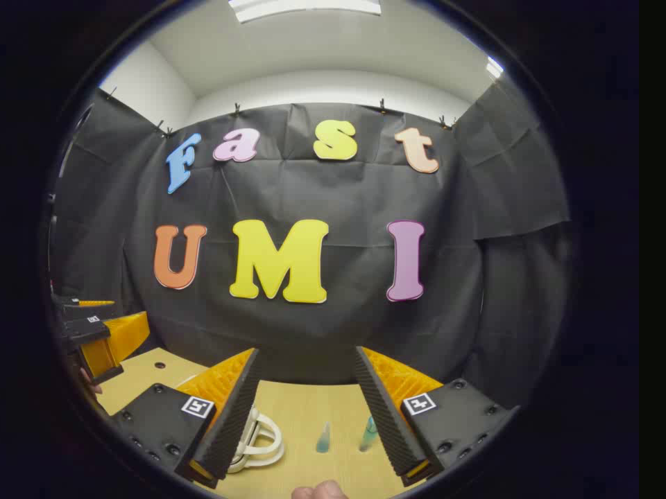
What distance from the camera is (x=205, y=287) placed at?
81.0cm

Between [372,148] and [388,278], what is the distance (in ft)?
2.095

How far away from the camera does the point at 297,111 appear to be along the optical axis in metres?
0.932

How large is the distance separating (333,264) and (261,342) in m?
0.444

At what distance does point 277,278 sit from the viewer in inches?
32.01

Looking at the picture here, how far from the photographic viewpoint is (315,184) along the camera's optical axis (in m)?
0.873

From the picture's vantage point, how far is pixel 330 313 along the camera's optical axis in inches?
31.42

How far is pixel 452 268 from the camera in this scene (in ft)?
2.818

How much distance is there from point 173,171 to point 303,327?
1.063m

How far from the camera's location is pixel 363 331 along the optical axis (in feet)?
2.610

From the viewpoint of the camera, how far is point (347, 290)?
81.2 cm

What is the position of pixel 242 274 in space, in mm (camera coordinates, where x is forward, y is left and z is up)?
(814, 343, -102)

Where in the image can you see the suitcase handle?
(259, 435)

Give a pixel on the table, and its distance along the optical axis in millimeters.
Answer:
(306, 412), 552 millimeters

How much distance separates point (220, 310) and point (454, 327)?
3.217ft

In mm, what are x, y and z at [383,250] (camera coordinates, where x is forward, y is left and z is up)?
(844, -190, -1)
